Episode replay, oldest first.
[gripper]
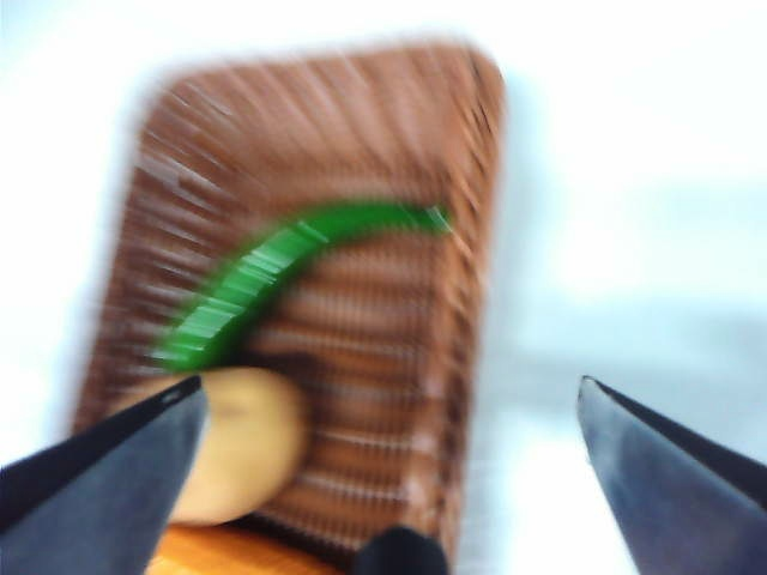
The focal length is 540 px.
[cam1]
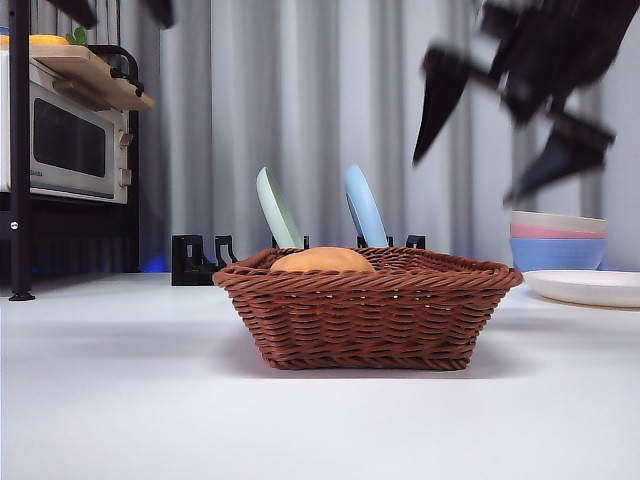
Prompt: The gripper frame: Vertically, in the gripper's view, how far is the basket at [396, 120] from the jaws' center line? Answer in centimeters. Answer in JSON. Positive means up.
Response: {"up_cm": 5.3}

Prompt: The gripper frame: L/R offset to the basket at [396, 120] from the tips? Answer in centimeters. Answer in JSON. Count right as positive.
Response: {"right_cm": 0.2}

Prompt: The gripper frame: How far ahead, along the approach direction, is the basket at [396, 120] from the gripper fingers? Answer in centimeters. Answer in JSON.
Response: {"estimate_cm": 15.8}

